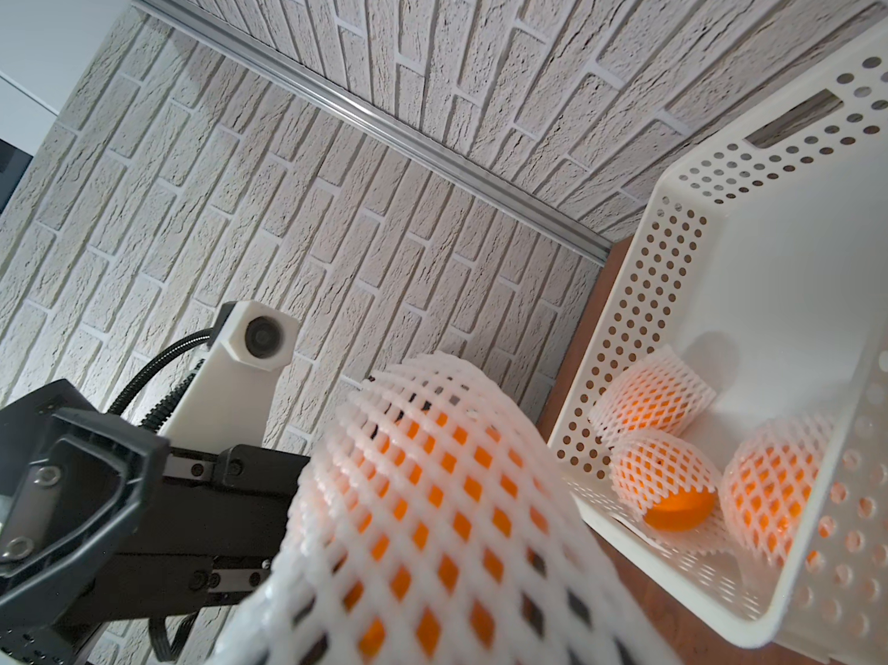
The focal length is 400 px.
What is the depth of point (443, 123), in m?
0.652
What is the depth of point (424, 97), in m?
0.616
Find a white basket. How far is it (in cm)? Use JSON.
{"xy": [799, 270], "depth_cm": 30.4}
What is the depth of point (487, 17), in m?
0.439
